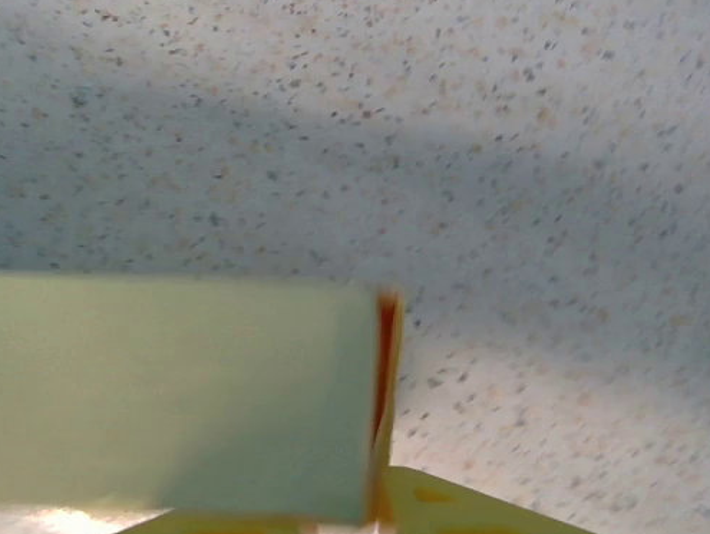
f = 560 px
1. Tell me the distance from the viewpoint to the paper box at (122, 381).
Measured from the camera, the paper box at (122, 381) is 3.5in away.
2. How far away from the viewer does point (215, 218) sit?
In camera coordinates, point (215, 218) has a depth of 8.0in.
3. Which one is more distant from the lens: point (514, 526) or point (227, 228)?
Between point (514, 526) and point (227, 228), the object deeper in the scene is point (227, 228).
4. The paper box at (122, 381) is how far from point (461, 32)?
The distance from point (461, 32) to the paper box at (122, 381) is 6.8in.
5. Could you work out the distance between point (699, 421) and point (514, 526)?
Between point (699, 421) and point (514, 526), the distance is 6.0in.
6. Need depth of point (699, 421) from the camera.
In camera coordinates, point (699, 421) has a depth of 7.4in.
